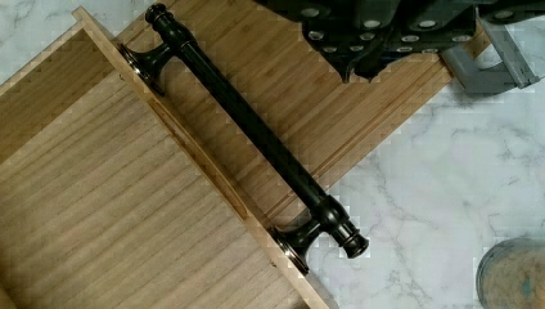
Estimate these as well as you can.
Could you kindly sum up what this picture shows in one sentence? It shows a robot gripper above a wooden drawer-like box with a dark bar handle, beside a wooden board on a marbled surface.
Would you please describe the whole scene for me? A light wooden drawer or box with a dark, glossy bar handle sits on the left, next to a flat wooden board. Both are on a pale marbled surface, with part of a round container at the lower right. Black gripper parts with metal fasteners reach in from the top edge.
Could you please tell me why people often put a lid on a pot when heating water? A lid keeps heat in, so the water boils sooner.
How much distance separates the camera from the dark metal bar handle @ column 253, row 131 in inches? Round it. 15
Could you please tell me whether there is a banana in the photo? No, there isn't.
